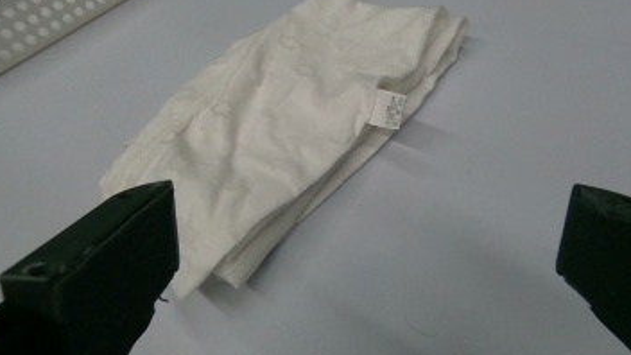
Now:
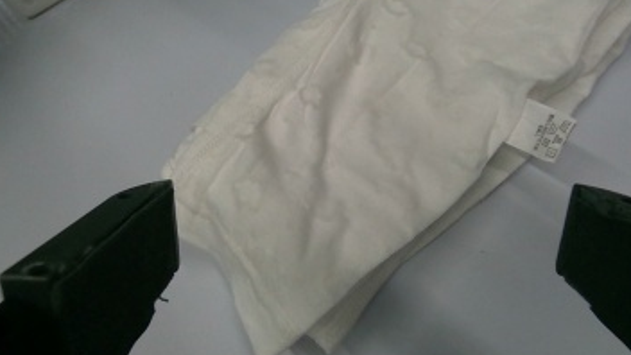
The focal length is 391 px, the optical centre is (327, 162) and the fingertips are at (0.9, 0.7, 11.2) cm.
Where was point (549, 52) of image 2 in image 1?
[399, 61]
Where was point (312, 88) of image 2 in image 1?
[222, 104]
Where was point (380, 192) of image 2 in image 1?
[275, 168]
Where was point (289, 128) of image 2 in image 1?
[204, 134]
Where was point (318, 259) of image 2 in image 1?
[223, 215]
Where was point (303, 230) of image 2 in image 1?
[213, 198]
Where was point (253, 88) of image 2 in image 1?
[175, 109]
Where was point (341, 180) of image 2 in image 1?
[245, 165]
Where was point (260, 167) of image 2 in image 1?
[179, 161]
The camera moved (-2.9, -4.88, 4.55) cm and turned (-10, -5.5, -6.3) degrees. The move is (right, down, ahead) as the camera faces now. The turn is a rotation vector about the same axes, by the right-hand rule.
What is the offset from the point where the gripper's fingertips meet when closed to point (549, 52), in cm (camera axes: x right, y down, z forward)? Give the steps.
In image 1: (399, 61)
Lens distortion: small
Without the rotation = (399, 61) rotated by (10, 5.5, 6.3) degrees = (460, -8)
Parallax in x = 460 - 549 = -89 px
Pixels from centre = 460 - 327 = 133 px
Depth = (focal length * move right - pixels from centre * move ahead) / parallax = (391 * (-2.9) - 133 * 4.55) / (-89) = (-1133.9 - 605.15) / (-89) = -1739.05 / (-89) = 19.5 cm
Right of the camera = (x - centre x) * depth / focal length = (549 - 327) * 19.5 / 391 = 11.1 cm
Down from the camera = (y - centre y) * depth / focal length = (52 - 162) * 19.5 / 391 = -5.5 cm
From the fingertips = (right, down, depth) - fingertips = (11.1, -5.5, 19.5) - (0.9, 0.7, 11.2) = (10.2, -6.2, 8.3) cm
Between the fingers? no
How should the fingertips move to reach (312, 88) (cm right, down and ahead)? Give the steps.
In image 1: (222, 104)
Lens distortion: small
Without the rotation = (222, 104) rotated by (10, 5.5, 6.3) degrees = (269, 24)
Parallax in y = 24 - 88 = -64 px
Pixels from centre = 24 - 162 = -138 px
Depth = (focal length * move down - pixels from centre * move ahead) / parallax = (391 * (-4.88) - (-138) * 4.55) / (-64) = (-1908.08 - (-627.9)) / (-64) = -1280.18 / (-64) = 20.0 cm
Right of the camera = (x - centre x) * depth / focal length = (312 - 327) * 20.0 / 391 = -0.8 cm
Down from the camera = (y - centre y) * depth / focal length = (88 - 162) * 20.0 / 391 = -3.8 cm
From the fingertips = (right, down, depth) - fingertips = (-0.8, -3.8, 20.0) - (0.9, 0.7, 11.2) = (-1.7, -4.5, 8.8) cm
Between the fingers? no
